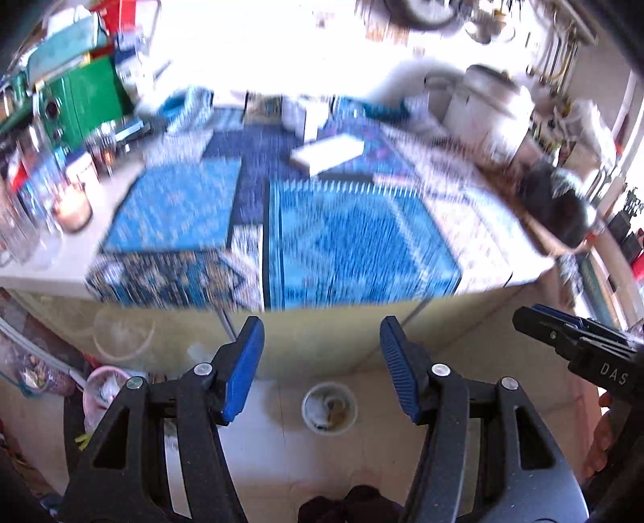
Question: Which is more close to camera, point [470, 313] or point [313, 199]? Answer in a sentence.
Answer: Of point [313, 199] and point [470, 313], the one nearer the lens is point [313, 199].

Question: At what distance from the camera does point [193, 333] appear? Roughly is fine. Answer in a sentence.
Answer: The distance from the camera to point [193, 333] is 378 mm.

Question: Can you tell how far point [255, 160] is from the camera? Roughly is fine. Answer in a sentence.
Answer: Point [255, 160] appears at a camera distance of 374 mm.

